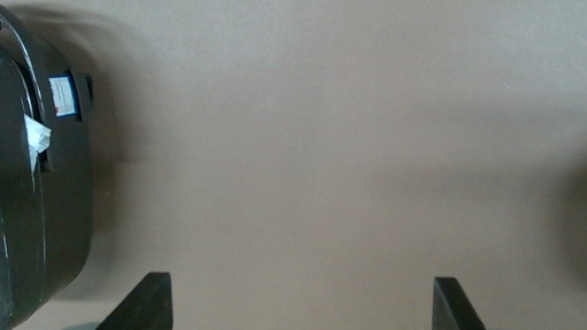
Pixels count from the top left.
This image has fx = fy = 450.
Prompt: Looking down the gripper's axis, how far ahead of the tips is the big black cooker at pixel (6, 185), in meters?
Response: 0.285 meters forward.

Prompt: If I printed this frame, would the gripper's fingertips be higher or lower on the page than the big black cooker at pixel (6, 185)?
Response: The gripper's fingertips are lower in the frame.

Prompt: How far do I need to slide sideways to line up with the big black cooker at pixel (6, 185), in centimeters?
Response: 32.2 centimeters to the left, more or less.

